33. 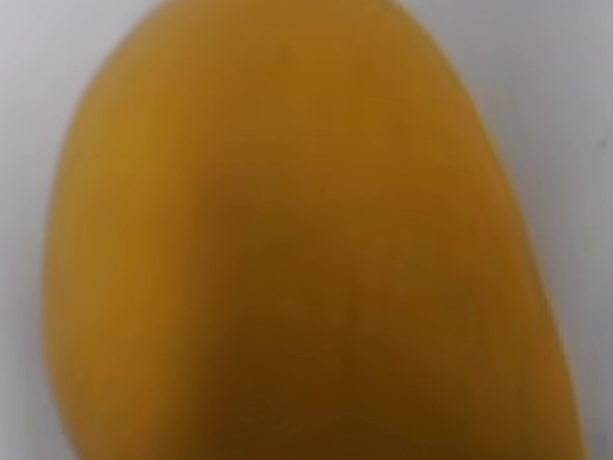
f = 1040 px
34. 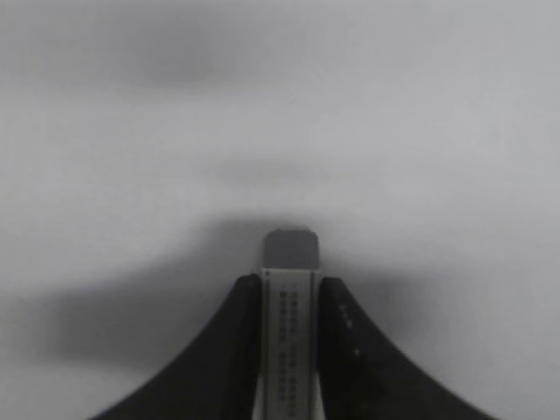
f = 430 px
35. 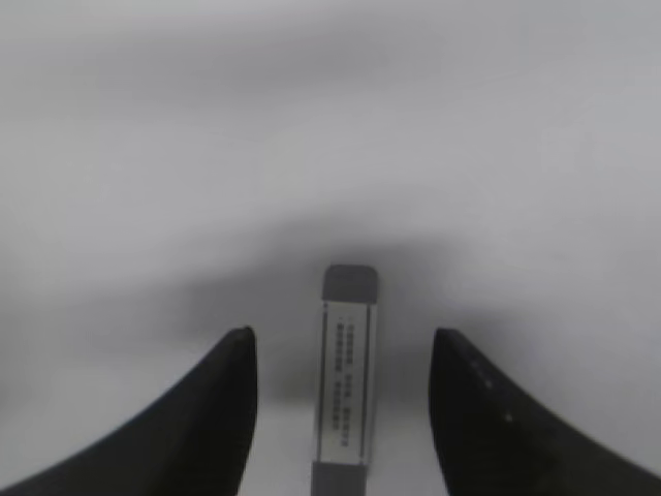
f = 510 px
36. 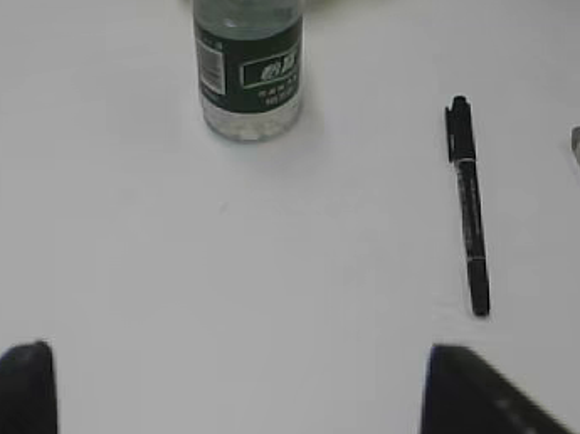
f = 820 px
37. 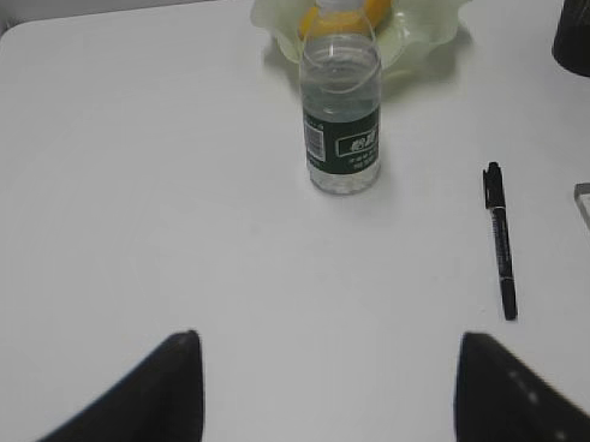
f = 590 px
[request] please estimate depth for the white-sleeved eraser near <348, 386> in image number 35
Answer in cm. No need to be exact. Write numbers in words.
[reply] Fourteen centimetres
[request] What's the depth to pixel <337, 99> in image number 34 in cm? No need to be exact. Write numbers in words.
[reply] Twelve centimetres
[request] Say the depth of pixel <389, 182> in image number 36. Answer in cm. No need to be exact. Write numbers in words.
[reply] Forty-six centimetres
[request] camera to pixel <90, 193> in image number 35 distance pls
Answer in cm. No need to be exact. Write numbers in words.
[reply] Fifteen centimetres
